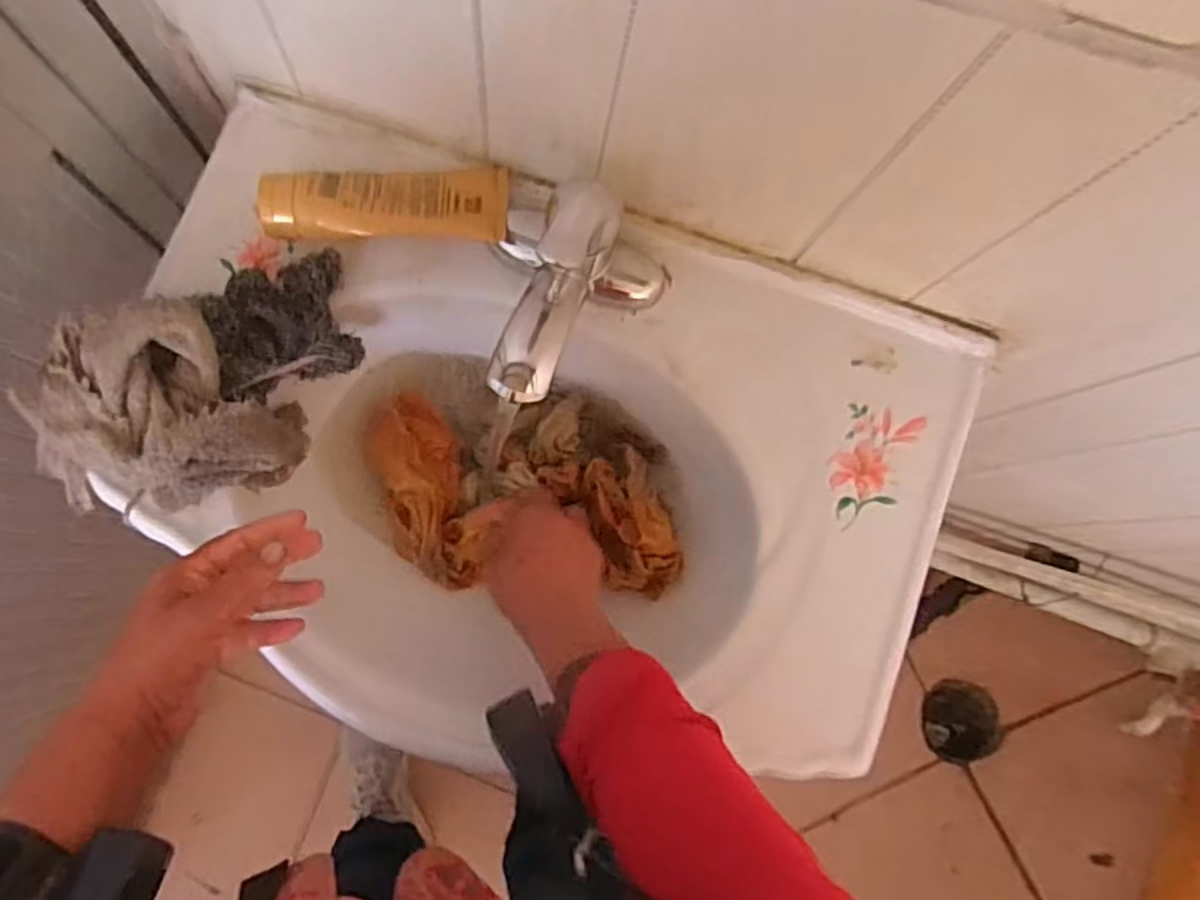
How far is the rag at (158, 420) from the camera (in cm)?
56.3
